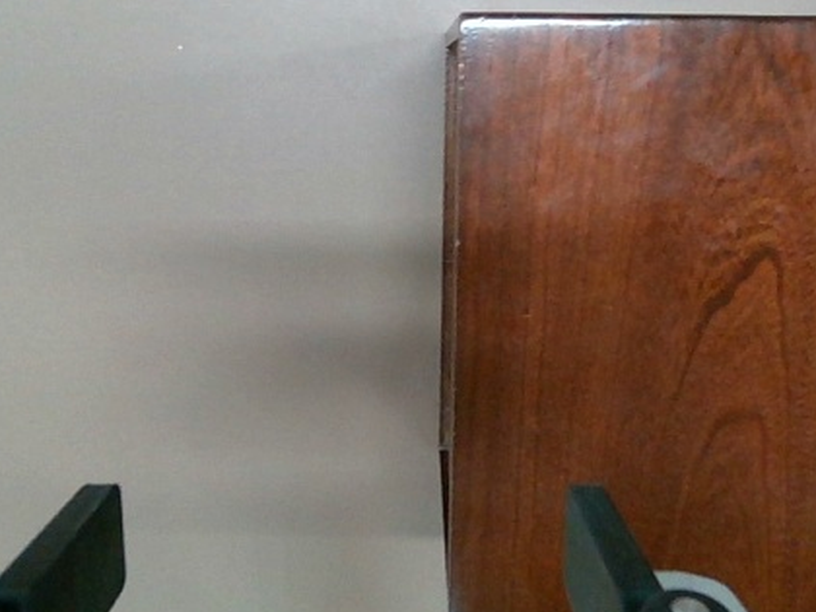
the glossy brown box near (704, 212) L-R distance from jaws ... Right: 0.165 m
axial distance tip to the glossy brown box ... 0.216 m
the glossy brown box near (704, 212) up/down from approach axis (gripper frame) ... Up: 0.047 m
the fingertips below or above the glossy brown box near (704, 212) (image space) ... Below
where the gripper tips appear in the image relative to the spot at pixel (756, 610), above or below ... Above
